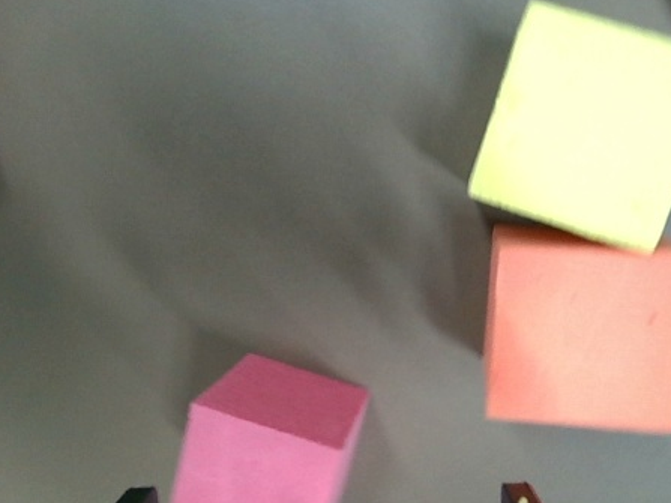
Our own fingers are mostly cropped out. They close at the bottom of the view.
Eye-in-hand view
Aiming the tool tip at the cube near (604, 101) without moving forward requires 79 mm to the right and 111 mm up.
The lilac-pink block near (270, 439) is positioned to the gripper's left.
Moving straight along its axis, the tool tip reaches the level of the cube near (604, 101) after 17 mm.
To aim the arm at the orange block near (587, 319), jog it 81 mm to the right and 45 mm up.
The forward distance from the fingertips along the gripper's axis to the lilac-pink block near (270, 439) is 49 mm.
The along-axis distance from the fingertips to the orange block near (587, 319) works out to 26 mm.
